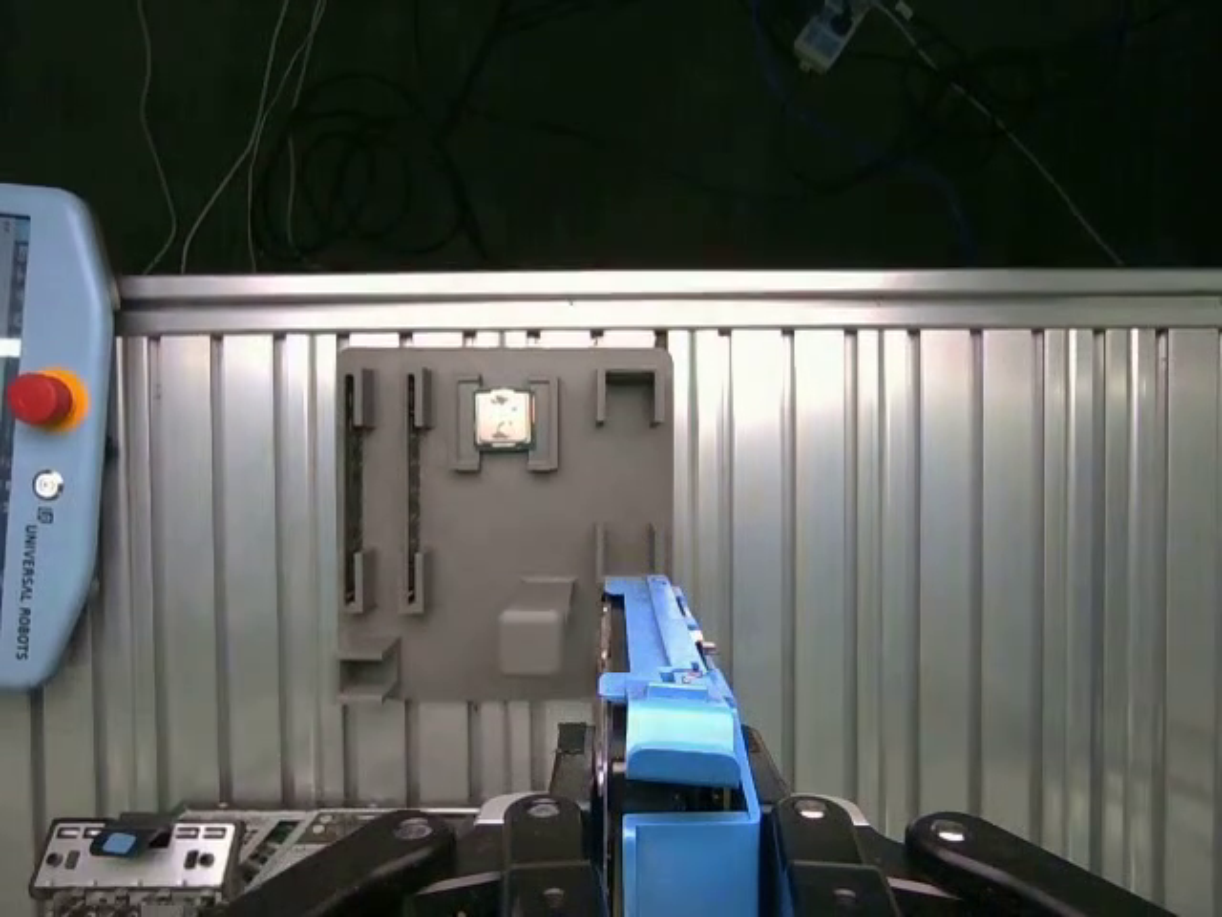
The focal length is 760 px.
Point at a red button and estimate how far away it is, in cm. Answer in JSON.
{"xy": [41, 400], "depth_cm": 41.5}
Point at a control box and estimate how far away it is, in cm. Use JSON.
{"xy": [58, 287], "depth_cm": 43.1}
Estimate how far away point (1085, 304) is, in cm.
47.4
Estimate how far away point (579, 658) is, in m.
0.469
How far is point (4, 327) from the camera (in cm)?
43.2
